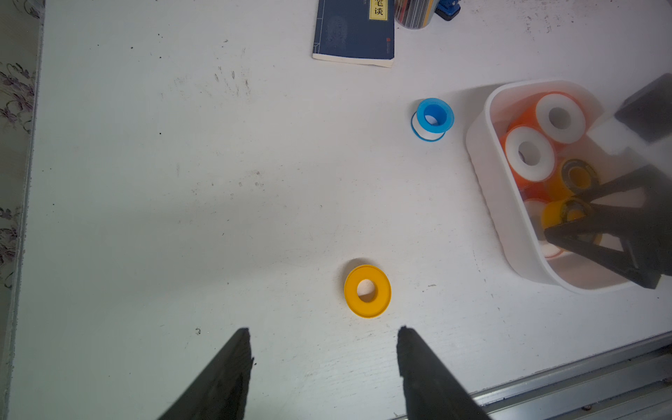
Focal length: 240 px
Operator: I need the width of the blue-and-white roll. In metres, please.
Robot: approximately 0.059 m
